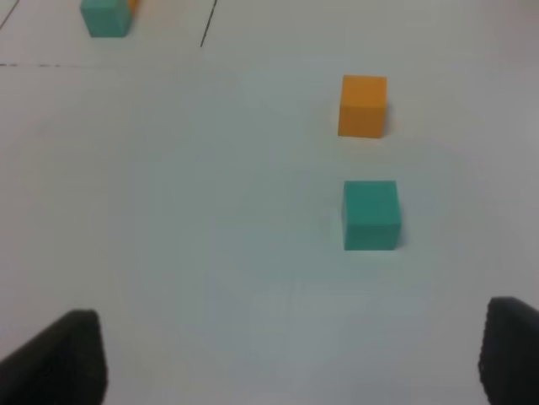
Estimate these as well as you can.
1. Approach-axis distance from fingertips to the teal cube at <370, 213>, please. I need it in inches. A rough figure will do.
roughly 10 inches
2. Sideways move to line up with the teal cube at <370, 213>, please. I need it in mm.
right by 79 millimetres
